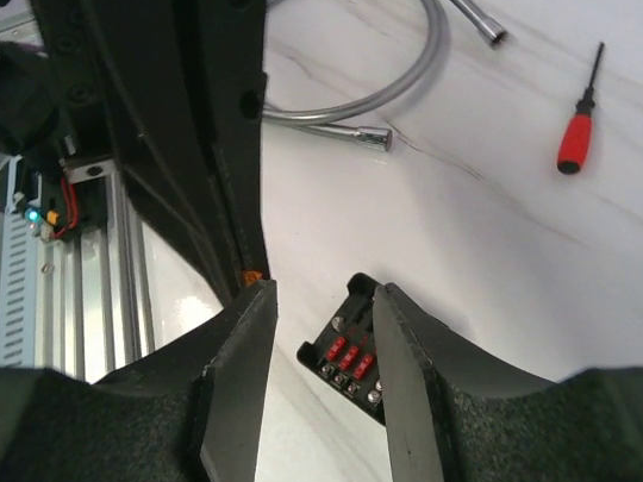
Checking: how far is the spot at 93,238 from my camera right now? Reply in plain English.
Answer:
Somewhere near 49.6cm.
Am I right that the spot at 625,267 is closer to the camera than the spot at 526,120, or not?
Answer:
yes
Tell me which of the spot at 288,306 and the spot at 123,246 sits nearer to the lens. Reply in plain English.
Answer:
It looks like the spot at 288,306 is nearer.
Find the distance between the spot at 625,267 and the spot at 526,120. Reply in plain English.
Answer:
roughly 16.3cm
Please report the distance between the lens and the spot at 580,82. Reply in plain English.
Answer:
Around 44.6cm.
Please determine how far apart the spot at 93,238 and the spot at 288,306 are. Reply in plain English.
Answer:
They're about 23.6cm apart.
Can you tell if the spot at 169,292 is more than 20cm away from the camera?
Answer:
yes
Judging from the image, how far is the spot at 580,82 from the spot at 123,246? Reply in plain English.
Answer:
Roughly 48.6cm in a straight line.
